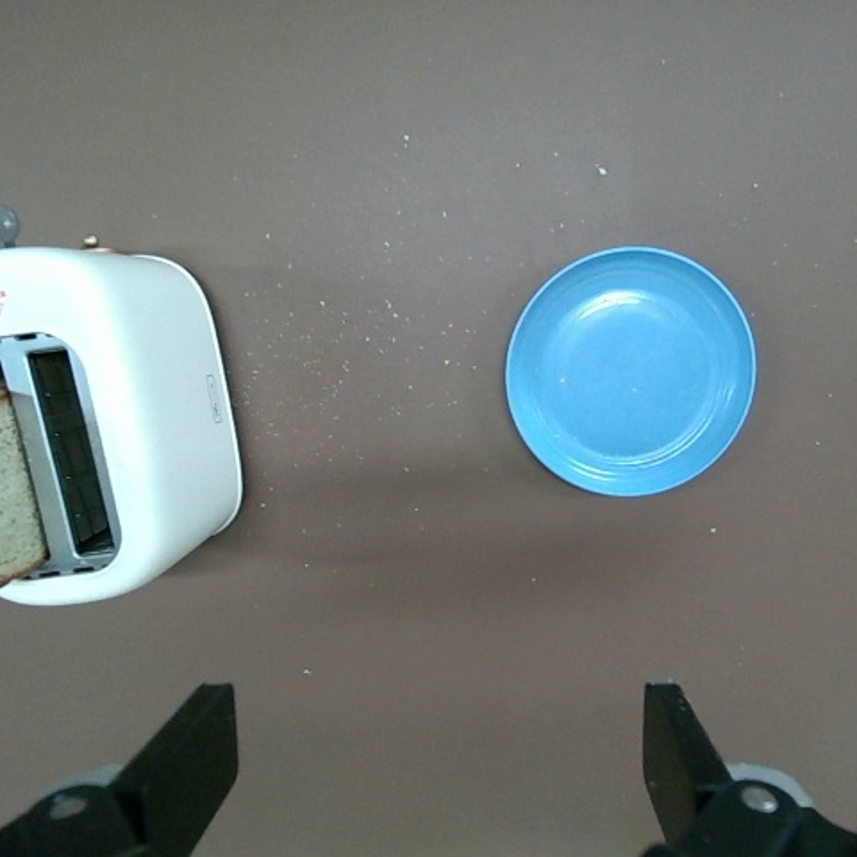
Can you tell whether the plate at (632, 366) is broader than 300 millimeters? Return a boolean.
False

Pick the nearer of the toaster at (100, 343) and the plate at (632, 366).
The toaster.

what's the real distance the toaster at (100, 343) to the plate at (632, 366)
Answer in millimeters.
381 millimeters.

